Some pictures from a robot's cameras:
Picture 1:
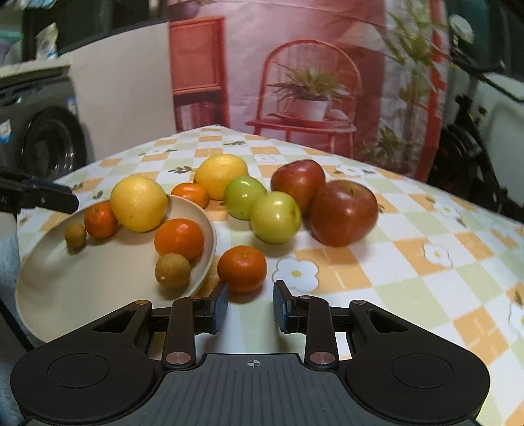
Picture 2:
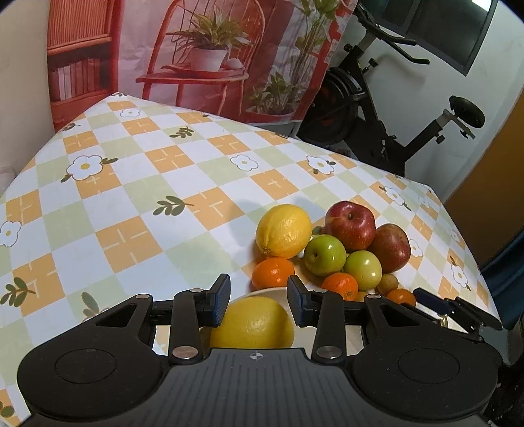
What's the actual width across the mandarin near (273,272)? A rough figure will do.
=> 3 centimetres
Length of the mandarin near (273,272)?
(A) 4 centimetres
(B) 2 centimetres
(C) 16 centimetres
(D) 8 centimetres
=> (A) 4 centimetres
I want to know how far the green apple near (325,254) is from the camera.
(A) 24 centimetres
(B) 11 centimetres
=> (A) 24 centimetres
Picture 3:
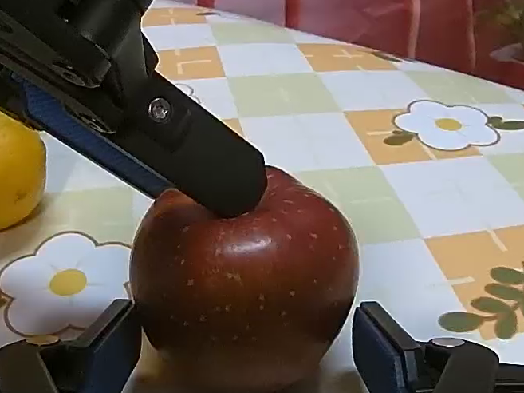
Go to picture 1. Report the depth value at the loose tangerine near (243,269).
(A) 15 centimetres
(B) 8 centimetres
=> (A) 15 centimetres
